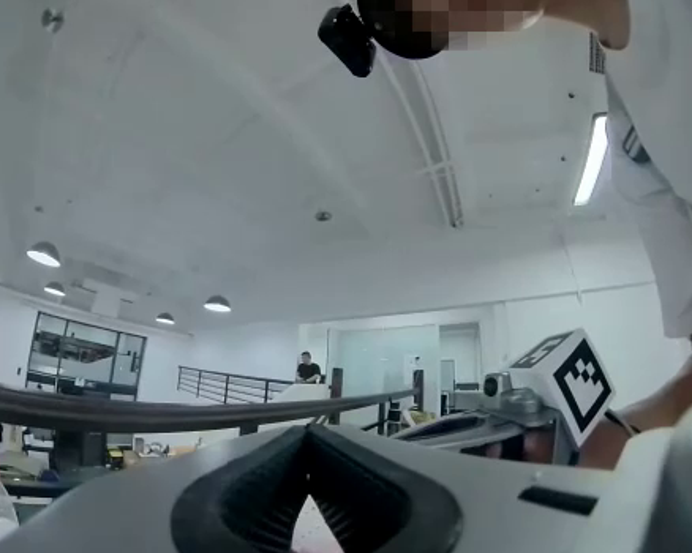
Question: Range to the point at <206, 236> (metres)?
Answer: The point at <206, 236> lies at roughly 3.693 m from the camera.

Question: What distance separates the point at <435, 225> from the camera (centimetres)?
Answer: The z-distance from the camera to the point at <435, 225> is 374.3 cm.

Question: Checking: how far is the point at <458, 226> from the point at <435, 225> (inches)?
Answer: Measured in 3D, the distance from the point at <458, 226> to the point at <435, 225> is 15.5 in.

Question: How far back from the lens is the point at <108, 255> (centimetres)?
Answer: The point at <108, 255> is at a depth of 345.8 cm.

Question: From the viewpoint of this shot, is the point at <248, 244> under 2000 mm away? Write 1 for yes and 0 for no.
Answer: 0

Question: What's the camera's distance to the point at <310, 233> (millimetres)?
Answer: The estimated depth of the point at <310, 233> from the camera is 3916 mm.

